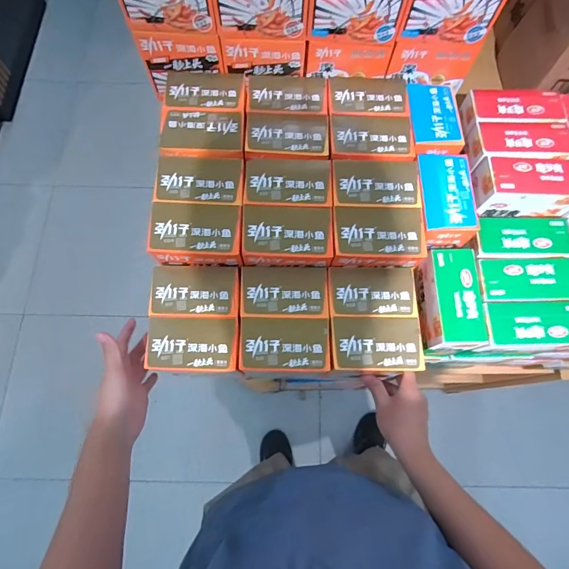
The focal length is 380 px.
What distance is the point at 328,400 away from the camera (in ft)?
4.778

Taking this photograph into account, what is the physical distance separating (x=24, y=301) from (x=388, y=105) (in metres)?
1.622

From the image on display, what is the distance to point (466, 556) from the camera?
43.0cm

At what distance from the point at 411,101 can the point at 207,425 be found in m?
1.246

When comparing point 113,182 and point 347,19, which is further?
point 113,182

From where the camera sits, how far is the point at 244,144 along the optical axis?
54.3 centimetres

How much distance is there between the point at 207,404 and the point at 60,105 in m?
1.806

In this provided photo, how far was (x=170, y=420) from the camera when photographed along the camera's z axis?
136.3 centimetres

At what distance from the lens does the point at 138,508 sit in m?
1.235

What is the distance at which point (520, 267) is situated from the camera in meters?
0.540

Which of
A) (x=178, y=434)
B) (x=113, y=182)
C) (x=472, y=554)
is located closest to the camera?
(x=472, y=554)

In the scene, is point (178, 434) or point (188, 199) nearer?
point (188, 199)

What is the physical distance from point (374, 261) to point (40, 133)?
2.181m

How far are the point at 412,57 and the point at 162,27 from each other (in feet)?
1.158

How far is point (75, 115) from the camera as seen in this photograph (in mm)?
2147

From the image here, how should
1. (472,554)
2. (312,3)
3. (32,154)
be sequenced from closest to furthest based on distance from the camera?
(472,554) < (312,3) < (32,154)

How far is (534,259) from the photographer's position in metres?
0.548

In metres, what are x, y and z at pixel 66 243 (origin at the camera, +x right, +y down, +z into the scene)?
(-0.947, -0.180, 1.669)

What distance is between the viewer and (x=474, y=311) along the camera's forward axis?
51.9 centimetres

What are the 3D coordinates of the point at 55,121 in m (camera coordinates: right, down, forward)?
(-1.233, -0.877, 2.065)

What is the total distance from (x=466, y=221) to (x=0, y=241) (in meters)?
1.894

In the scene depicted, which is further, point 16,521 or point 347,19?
point 16,521

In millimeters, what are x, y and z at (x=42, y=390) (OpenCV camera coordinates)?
(-1009, 441, 1597)
